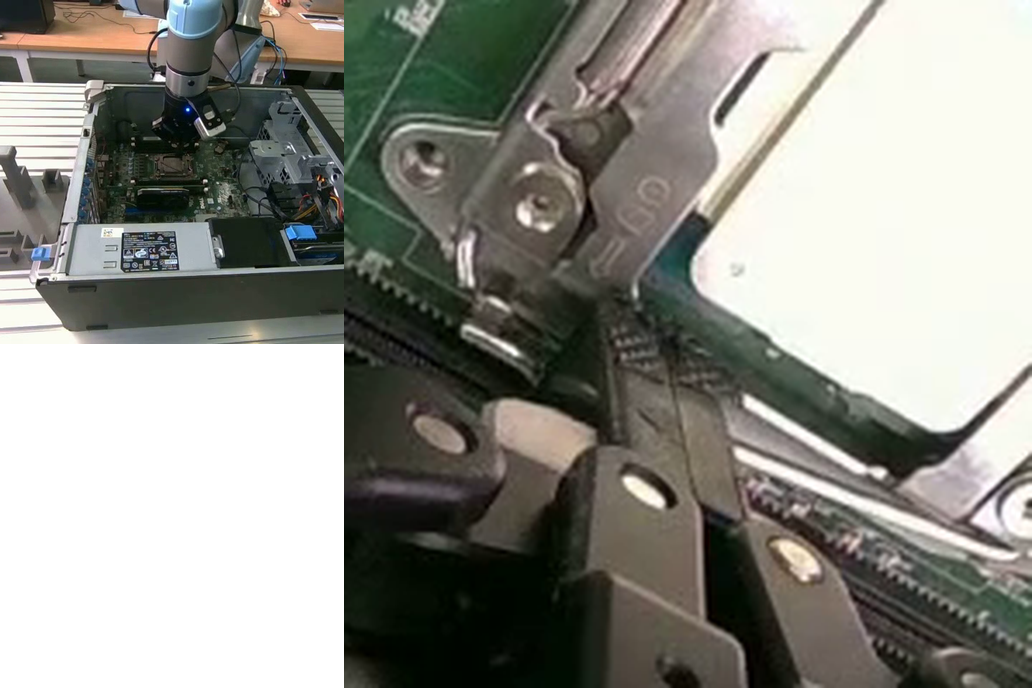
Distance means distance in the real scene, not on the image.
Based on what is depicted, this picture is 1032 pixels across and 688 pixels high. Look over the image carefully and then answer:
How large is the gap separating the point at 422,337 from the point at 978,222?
0.062 metres

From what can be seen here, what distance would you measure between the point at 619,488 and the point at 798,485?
0.058m

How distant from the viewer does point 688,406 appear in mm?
144

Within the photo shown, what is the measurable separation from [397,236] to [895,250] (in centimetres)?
5.5

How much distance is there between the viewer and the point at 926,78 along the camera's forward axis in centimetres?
13.8

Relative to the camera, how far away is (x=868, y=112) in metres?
0.140

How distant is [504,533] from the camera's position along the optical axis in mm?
108

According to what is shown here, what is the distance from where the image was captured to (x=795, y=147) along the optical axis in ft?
0.466

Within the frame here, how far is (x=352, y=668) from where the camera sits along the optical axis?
103 millimetres

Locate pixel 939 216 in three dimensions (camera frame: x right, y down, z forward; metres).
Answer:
(0.025, -0.013, 0.146)

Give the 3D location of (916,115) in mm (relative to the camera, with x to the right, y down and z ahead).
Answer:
(22, -22, 140)

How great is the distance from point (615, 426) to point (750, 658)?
1.08 inches

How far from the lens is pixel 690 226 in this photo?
0.149m

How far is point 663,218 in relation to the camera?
146mm

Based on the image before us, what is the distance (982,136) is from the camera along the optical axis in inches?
5.57

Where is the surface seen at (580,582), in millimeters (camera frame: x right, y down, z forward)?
(-8, 17, 98)
